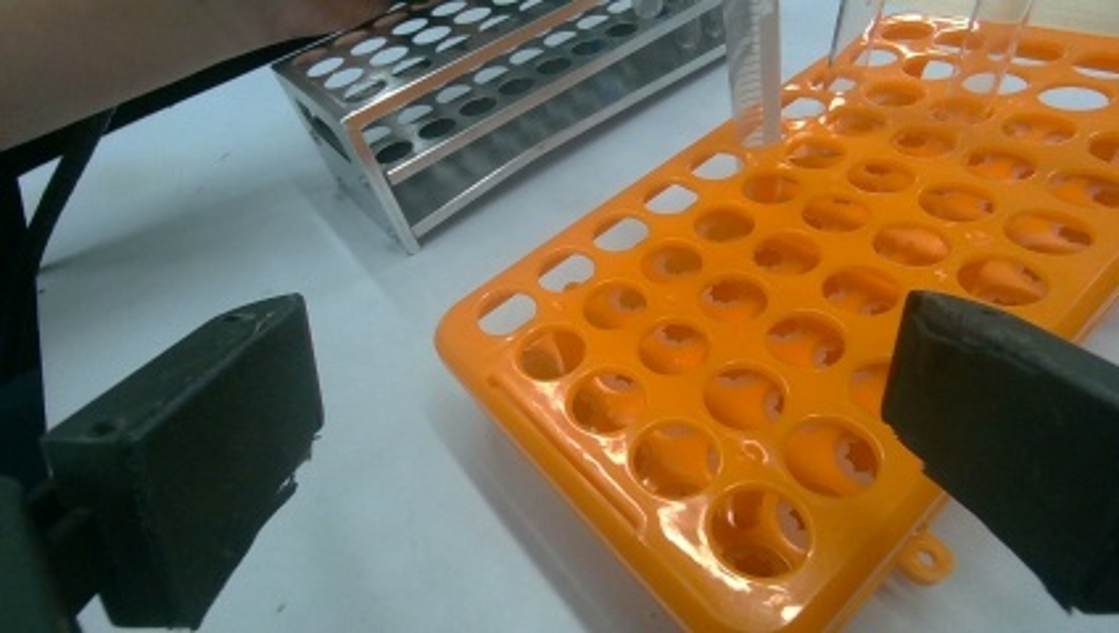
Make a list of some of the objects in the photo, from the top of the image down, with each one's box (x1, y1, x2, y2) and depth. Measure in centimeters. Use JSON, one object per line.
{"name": "metal test tube rack", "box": [274, 0, 723, 253], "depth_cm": 27.9}
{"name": "clear test tube", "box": [723, 0, 784, 148], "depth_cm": 17.1}
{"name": "clear test tube", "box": [947, 0, 1035, 116], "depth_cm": 16.7}
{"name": "clear test tube", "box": [668, 0, 702, 53], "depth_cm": 32.2}

